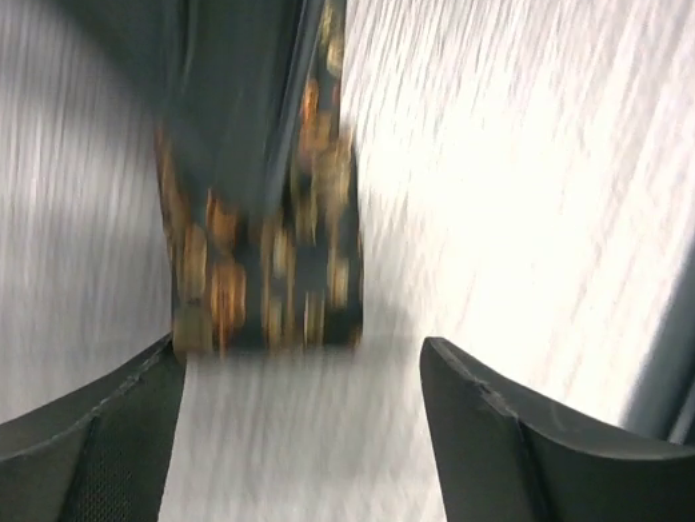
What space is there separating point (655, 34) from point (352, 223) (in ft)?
0.357

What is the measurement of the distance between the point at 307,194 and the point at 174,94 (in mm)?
37

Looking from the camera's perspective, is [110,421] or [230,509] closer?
[110,421]

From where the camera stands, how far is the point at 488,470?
97 millimetres

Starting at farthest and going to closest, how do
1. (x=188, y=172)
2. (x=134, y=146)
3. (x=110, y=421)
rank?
(x=134, y=146), (x=188, y=172), (x=110, y=421)

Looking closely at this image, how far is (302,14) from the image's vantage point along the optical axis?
9.3 centimetres

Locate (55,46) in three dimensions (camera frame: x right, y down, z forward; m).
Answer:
(-0.073, -0.054, 0.129)

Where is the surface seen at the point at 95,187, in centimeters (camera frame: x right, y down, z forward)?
(-6.8, -2.0, 13.7)

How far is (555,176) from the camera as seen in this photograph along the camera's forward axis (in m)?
0.162

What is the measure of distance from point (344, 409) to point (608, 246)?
99mm

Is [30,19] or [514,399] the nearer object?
[514,399]

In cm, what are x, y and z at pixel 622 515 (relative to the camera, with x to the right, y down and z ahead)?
(3.0, 2.8, 5.8)

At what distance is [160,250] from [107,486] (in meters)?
0.072

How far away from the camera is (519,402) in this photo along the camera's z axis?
96 millimetres

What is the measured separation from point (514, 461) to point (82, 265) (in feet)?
0.390

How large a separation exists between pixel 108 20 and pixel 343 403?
0.398 feet

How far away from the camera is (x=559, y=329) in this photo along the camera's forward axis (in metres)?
0.174

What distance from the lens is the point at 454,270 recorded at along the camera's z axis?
162mm

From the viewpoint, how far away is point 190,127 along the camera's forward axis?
0.103 m

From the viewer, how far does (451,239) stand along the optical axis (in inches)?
6.30

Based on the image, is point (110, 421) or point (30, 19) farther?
point (30, 19)

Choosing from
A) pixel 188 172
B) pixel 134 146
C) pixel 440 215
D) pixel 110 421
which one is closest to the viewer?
pixel 110 421

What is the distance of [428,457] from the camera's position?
0.175 meters
